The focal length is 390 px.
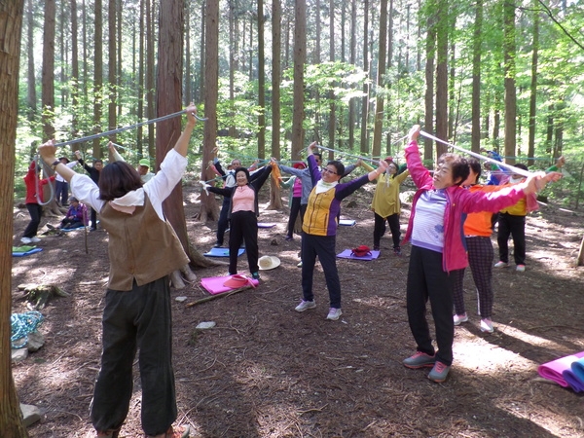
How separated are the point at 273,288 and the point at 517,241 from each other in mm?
4432

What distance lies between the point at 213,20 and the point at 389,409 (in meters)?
10.1

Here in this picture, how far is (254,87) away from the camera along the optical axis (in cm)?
2138

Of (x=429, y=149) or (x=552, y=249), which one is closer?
(x=552, y=249)

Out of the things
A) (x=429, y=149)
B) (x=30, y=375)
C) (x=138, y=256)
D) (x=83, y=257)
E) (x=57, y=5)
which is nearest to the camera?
(x=138, y=256)

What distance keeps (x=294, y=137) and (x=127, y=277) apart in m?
8.56

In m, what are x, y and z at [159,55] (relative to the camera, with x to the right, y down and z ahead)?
(-2.03, -2.48, 5.89)

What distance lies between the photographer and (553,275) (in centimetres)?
675

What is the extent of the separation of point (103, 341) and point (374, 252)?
21.0 ft

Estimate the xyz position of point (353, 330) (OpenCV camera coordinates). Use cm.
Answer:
(73, 131, 454)

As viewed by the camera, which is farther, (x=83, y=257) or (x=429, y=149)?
(x=429, y=149)

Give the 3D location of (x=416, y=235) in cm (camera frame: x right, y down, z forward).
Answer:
(112, 15, 350)

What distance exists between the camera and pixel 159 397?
2461mm

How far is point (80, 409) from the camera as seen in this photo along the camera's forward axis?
3.17m

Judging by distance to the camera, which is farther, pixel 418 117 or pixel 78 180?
pixel 418 117

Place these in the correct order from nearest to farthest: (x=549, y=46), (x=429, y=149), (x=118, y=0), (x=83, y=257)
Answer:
(x=83, y=257) < (x=549, y=46) < (x=429, y=149) < (x=118, y=0)

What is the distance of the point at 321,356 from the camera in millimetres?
3922

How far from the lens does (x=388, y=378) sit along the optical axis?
11.5 ft

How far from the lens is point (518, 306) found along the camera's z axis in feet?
17.6

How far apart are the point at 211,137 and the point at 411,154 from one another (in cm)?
822

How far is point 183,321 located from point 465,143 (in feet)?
86.4

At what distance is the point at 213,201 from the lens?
11805mm

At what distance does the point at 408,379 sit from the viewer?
3.50m
